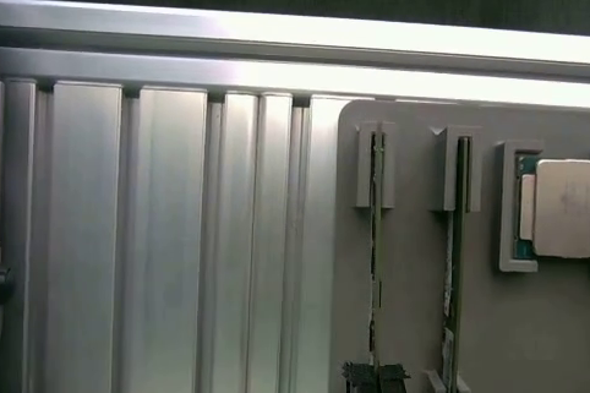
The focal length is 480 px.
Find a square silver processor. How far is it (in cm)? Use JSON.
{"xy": [572, 201], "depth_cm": 21.1}
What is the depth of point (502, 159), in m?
0.22
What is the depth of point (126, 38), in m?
0.22
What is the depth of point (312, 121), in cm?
22.5
